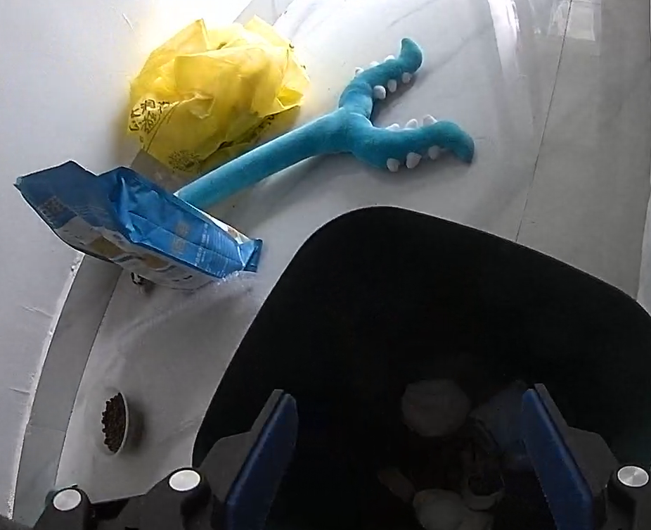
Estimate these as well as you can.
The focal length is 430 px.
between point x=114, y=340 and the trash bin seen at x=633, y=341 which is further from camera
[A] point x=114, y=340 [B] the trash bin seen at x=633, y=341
A
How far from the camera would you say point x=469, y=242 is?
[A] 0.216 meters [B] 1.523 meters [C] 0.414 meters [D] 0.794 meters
A
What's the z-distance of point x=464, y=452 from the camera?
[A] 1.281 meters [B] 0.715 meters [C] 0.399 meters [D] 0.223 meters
C
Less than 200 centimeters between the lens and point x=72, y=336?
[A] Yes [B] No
A
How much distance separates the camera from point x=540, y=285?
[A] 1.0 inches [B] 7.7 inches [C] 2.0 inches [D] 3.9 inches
B
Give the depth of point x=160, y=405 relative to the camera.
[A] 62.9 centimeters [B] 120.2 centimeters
A
